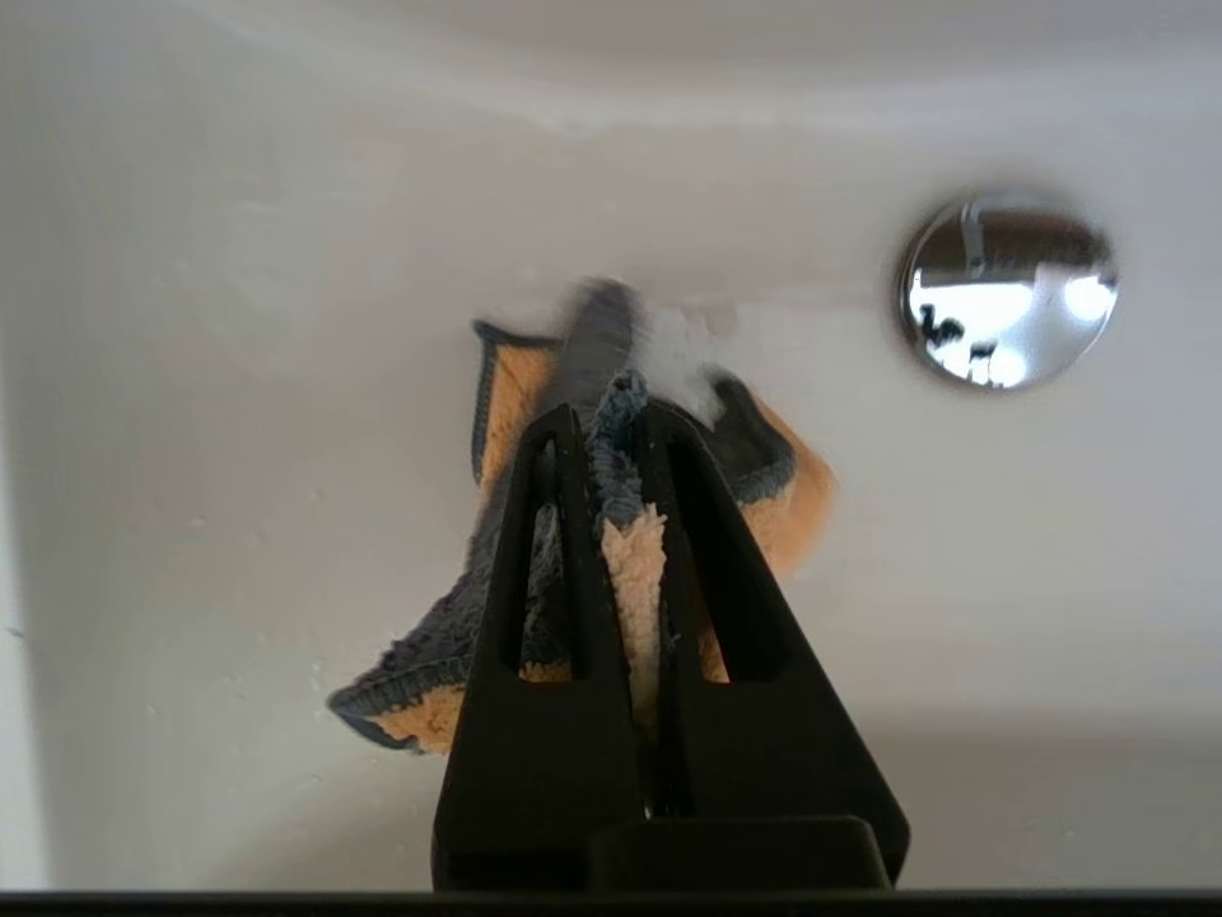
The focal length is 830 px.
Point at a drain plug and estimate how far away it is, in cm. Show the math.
Location: (1004, 289)
Edges: (896, 296), (1118, 285)
Span in pixels = sqrt((1118 - 896)**2 + (296 - 285)**2) = 222 px
True span ~ 7.2 cm
Depth = focal length * true span / span in pixels = 830 * 7.2 / 222 = 26.9 cm
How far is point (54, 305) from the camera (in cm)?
28.7
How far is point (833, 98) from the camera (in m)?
0.289
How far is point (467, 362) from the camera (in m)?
0.309
